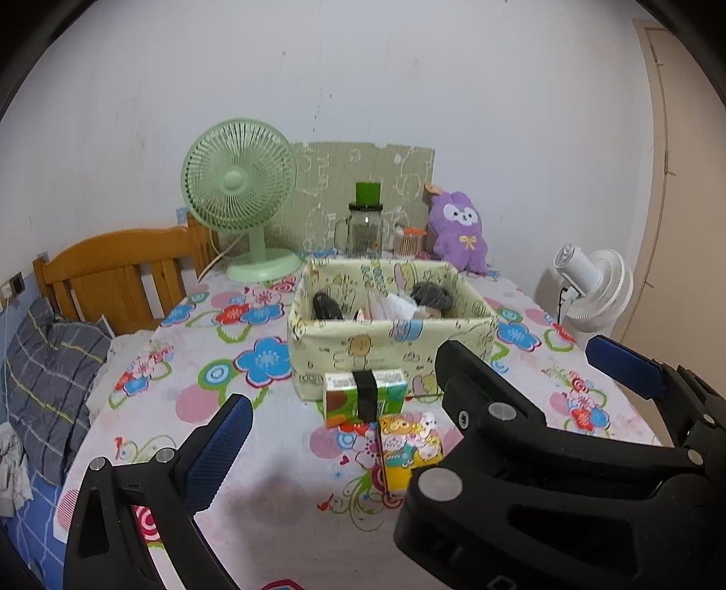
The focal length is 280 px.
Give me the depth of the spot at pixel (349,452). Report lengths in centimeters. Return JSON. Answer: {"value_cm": 23.0}
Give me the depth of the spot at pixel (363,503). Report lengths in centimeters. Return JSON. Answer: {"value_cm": 18.7}
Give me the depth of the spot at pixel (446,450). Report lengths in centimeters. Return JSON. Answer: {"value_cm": 23.2}
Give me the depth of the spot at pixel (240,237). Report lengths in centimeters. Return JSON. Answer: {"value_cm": 65.6}
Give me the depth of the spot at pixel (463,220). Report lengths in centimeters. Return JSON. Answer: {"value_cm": 60.3}
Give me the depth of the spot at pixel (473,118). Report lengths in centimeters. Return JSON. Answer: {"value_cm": 56.1}
